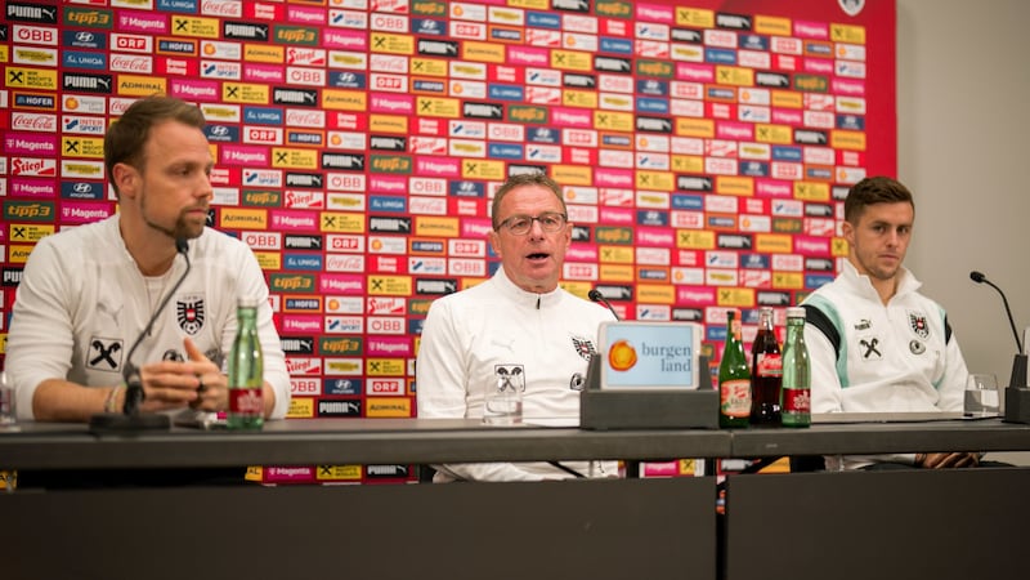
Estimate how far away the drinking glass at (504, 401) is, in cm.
185.4
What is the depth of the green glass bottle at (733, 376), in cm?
181.4
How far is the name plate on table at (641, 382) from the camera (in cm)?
176.4
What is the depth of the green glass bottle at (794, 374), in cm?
190.3
